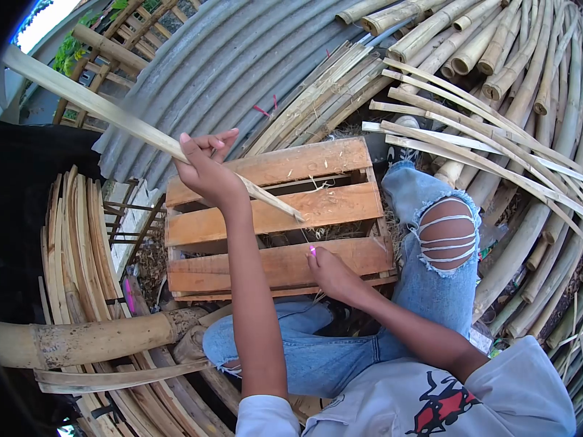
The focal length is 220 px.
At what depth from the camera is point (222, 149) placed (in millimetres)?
305

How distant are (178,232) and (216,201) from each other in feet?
1.25

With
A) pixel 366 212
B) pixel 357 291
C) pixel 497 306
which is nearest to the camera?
pixel 357 291

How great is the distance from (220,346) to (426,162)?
86.0cm

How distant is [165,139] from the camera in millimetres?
224

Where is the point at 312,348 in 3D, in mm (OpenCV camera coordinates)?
(41, 285, 427)

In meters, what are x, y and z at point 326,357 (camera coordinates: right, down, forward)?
(0.072, 0.311, 0.427)

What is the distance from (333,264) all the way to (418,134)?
1.320 feet

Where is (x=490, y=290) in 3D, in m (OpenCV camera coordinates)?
(0.526, 0.198, 0.397)

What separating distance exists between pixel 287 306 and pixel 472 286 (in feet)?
1.60

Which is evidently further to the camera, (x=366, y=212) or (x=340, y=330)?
(x=340, y=330)

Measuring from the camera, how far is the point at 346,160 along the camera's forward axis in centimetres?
51.8

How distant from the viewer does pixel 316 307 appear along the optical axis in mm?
637

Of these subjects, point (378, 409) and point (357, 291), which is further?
point (357, 291)

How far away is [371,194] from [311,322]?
392 mm

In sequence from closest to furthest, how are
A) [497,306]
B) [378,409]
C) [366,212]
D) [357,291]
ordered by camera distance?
1. [378,409]
2. [357,291]
3. [366,212]
4. [497,306]

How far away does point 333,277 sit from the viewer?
1.158 ft

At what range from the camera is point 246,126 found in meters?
0.92

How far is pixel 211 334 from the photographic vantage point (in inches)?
16.30

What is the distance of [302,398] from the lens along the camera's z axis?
1.672 feet

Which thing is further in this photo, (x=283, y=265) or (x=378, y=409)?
(x=283, y=265)

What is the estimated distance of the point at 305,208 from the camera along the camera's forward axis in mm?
516

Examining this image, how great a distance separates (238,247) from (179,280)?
36.6 cm
